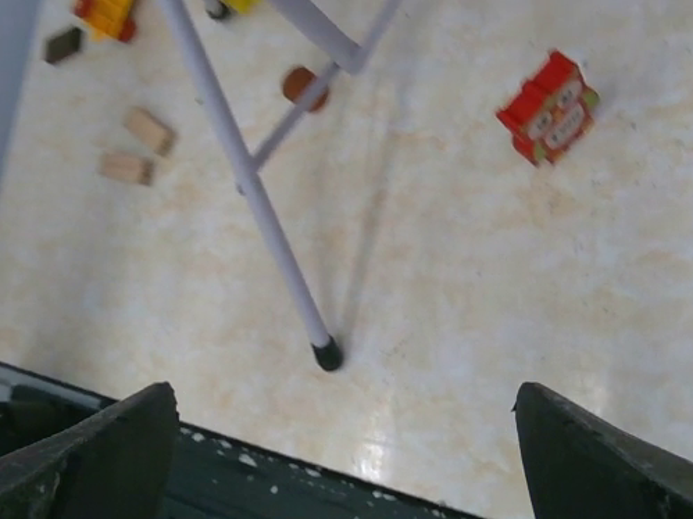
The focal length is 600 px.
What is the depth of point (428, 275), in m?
0.431
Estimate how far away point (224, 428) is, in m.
0.511
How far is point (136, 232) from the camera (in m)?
0.613
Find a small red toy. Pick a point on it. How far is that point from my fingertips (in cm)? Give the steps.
Where the fingertips would meet: pixel (345, 392), depth ≈ 14.9 cm
Small red toy: pixel (546, 118), depth ≈ 34.8 cm
Forward = object depth - fingertip depth = 34.8 - 14.9 = 19.9 cm
Right of the fingertips ≈ 11.1 cm
Down from the fingertips ≈ -13.2 cm
Total distance = √(forward² + right² + down²) = √(19.9² + 11.1² + (-13.2)²) = 26.3 cm
